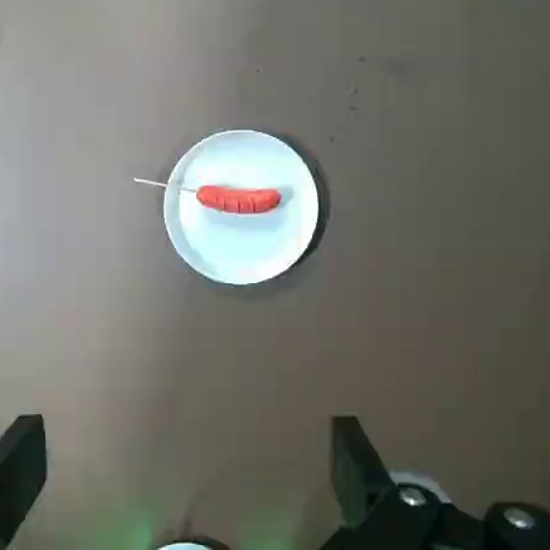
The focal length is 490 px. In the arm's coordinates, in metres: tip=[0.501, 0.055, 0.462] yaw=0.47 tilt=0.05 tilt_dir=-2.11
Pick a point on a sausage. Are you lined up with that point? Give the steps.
Sausage: at (239, 200)
Spot straight below the gripper: (229, 241)
Offset right in the picture ≈ 0.013 m
Offset up in the picture ≈ 0.050 m
Picture right, in the arm's axes = (cos(yaw), sin(yaw)) = (cos(0.47), sin(0.47)) = (0.892, 0.453)
Picture up, in the arm's axes = (-sin(yaw), cos(yaw)) = (-0.453, 0.892)
Move = offset right × picture right + offset up × picture up = 0.013 × (0.892, 0.453) + 0.050 × (-0.453, 0.892) = (-0.011, 0.050) m
New position = tip + move = (0.501, 0.055) + (-0.011, 0.050) = (0.490, 0.105) m
Distance to move = √((-0.011)² + 0.050²) = 0.051 m
Lined up (within 0.02 m)? 0.051 ≥ 0.02, so no
